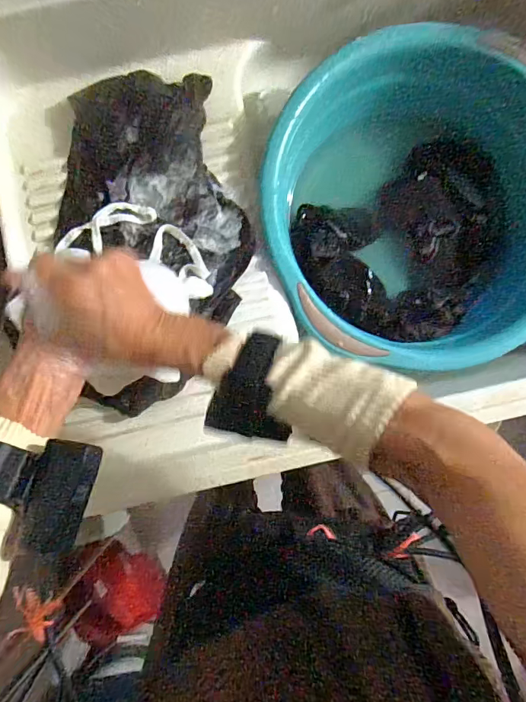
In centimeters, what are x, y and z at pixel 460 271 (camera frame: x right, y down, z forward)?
(26.5, -10.6, 57.5)

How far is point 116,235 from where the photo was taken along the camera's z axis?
0.488 metres

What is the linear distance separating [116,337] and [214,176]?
296 millimetres

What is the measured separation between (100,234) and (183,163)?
129 millimetres

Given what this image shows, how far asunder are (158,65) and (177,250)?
0.238 meters

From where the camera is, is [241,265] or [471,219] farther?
[471,219]

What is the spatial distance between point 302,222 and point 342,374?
360 millimetres

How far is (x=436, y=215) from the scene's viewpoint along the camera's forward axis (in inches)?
23.16

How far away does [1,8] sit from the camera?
428 millimetres

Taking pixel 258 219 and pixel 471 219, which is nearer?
pixel 258 219

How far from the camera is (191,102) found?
1.658 ft

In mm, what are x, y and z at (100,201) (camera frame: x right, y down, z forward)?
(-192, -176, 500)

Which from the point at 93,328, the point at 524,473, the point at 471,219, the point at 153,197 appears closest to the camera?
the point at 524,473

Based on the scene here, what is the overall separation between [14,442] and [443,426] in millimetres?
276

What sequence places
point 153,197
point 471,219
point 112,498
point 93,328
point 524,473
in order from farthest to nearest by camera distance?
point 471,219 → point 153,197 → point 112,498 → point 93,328 → point 524,473

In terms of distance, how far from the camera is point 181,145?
505mm

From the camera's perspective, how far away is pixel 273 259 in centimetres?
48.1

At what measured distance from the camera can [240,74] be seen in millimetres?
529

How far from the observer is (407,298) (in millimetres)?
597

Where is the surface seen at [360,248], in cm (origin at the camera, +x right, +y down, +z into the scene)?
(13.9, -14.6, 61.2)

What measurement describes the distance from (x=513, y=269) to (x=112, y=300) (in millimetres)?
492

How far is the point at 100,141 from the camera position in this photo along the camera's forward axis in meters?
0.504
